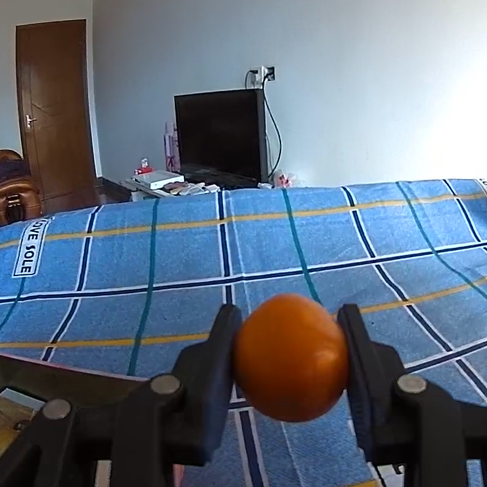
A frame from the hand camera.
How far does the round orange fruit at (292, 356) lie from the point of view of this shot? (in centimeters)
8.9 cm

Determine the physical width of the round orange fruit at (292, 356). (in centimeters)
3.1 cm

